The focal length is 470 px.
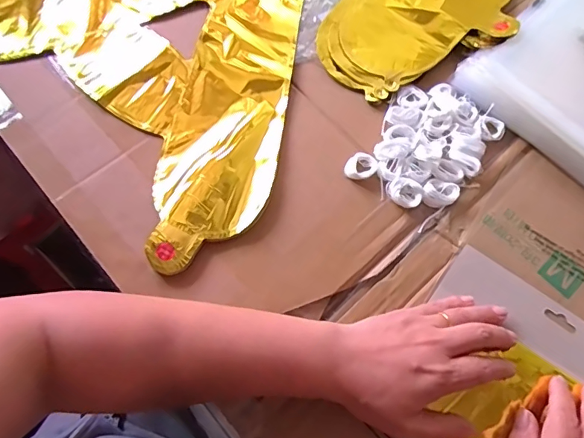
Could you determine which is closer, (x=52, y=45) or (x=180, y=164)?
(x=180, y=164)

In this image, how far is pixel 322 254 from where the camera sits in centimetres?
41.9

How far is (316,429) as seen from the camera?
1.204ft

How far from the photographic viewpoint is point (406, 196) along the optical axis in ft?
1.418

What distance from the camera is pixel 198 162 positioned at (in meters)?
0.440

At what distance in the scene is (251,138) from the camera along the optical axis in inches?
17.76

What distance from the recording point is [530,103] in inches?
17.80

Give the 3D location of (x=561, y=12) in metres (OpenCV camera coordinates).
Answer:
(0.293, -0.223, 0.514)

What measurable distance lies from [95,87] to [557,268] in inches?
18.76

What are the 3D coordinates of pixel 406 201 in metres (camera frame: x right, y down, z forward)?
(0.104, -0.015, 0.432)

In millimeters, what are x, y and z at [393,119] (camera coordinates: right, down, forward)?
(98, -96, 460)

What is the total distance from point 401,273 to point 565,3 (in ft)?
1.211

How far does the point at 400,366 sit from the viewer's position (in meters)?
0.335

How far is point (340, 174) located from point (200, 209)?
0.133 m

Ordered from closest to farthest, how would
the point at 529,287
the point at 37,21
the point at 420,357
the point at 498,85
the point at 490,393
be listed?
the point at 420,357
the point at 490,393
the point at 529,287
the point at 498,85
the point at 37,21

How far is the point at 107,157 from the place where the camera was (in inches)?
17.65

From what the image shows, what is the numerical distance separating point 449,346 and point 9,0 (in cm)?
57.8

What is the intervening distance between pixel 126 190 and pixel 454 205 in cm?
30.3

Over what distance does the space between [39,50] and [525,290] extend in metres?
0.535

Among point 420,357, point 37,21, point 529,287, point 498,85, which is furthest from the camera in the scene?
point 37,21

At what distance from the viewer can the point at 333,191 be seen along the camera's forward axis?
44.0cm

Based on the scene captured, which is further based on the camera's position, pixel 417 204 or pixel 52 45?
pixel 52 45

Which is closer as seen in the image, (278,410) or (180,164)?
(278,410)
